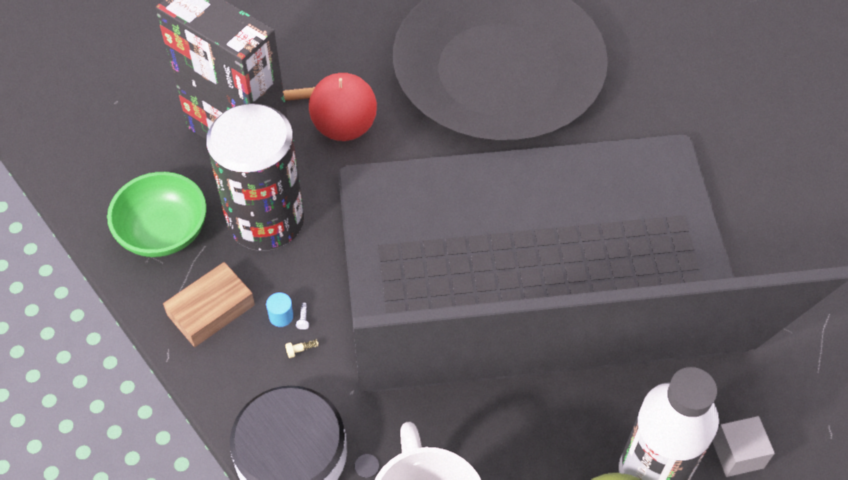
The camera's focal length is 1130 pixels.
From the camera, how far is the plate @ x=500, y=64 (millimeters)? Number only. 1072
How far away from the viewer does the laptop @ x=549, y=250 sit (millimeters)? Number only. 950
Camera-to-spot at pixel x=688, y=374 range (millimeters)? Number only. 742
Please verify whether the lens is less than 2000 millimetres from the spot at pixel x=317, y=416. yes
